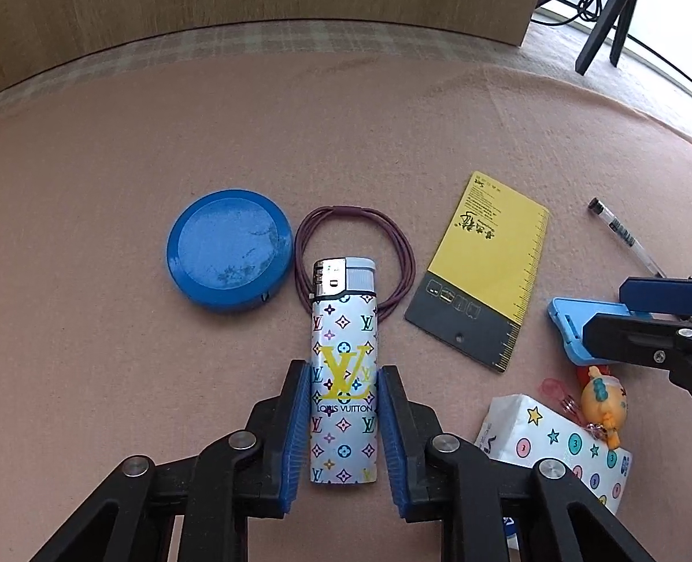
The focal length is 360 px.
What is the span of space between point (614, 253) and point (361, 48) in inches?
8.38

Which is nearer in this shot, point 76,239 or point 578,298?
point 76,239

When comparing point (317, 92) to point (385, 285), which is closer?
point (385, 285)

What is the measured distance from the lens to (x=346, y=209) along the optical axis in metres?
0.150

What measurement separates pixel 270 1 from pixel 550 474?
30.0 cm

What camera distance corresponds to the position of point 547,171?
184mm

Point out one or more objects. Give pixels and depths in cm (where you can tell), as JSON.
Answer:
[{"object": "patterned lighter", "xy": [344, 371], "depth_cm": 11.4}, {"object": "yellow ruler card", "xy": [491, 266], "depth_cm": 15.1}, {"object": "tissue pack", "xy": [556, 442], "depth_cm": 10.0}, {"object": "stand", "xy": [569, 332], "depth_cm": 13.1}, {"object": "blue round lid", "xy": [231, 251], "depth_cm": 12.7}, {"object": "purple hair band", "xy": [388, 243]}]

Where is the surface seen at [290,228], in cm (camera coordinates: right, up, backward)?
(-2.1, 2.0, -13.4)

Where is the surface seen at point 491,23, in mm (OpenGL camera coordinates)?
(127, 222, -230)

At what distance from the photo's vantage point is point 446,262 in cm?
14.9

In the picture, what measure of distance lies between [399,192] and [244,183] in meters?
0.071

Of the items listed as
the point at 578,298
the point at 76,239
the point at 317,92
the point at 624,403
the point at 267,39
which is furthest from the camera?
the point at 267,39

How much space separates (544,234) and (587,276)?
0.035 m

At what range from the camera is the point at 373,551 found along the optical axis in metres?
0.104

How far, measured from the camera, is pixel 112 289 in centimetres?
12.7

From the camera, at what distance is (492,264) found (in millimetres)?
152

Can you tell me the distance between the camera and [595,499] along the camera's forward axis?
0.050 m

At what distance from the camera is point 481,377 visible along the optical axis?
0.441 feet
